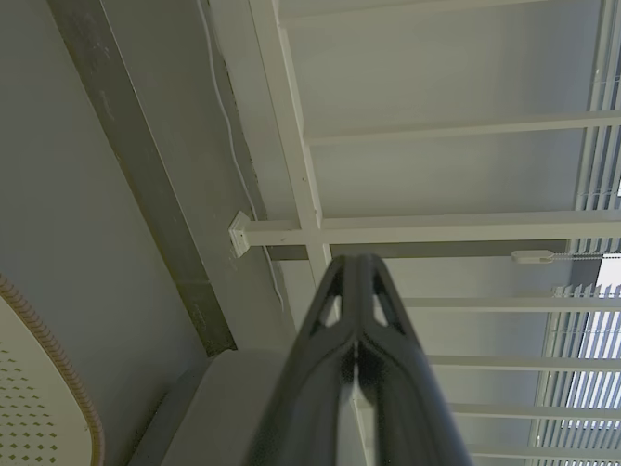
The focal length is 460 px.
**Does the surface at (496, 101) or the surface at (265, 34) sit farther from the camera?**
surface at (496, 101)

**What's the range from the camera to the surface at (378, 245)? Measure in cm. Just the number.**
108.5

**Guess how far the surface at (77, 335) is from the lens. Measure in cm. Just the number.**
62.7

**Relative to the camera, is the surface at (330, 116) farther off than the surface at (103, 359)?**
Yes.

